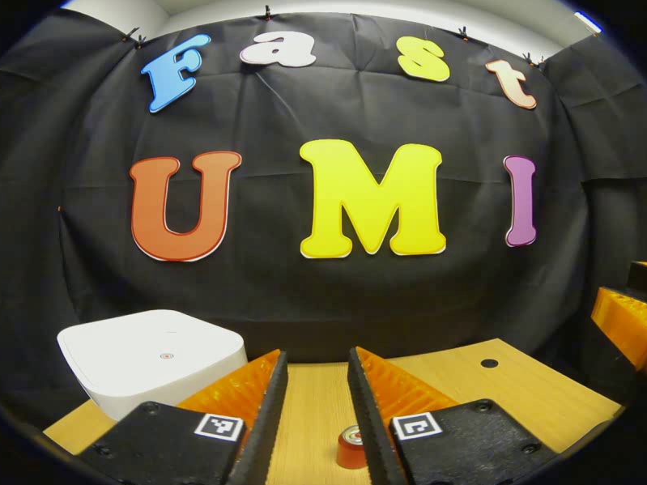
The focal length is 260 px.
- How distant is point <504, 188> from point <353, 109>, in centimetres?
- about 46.8 cm
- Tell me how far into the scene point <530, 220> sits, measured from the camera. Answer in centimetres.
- about 56.3 cm
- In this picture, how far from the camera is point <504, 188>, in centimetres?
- about 56.8 cm
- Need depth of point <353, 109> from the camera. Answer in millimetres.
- about 560 mm
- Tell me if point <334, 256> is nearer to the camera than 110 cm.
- yep
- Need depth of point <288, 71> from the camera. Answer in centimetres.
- about 55.3 cm
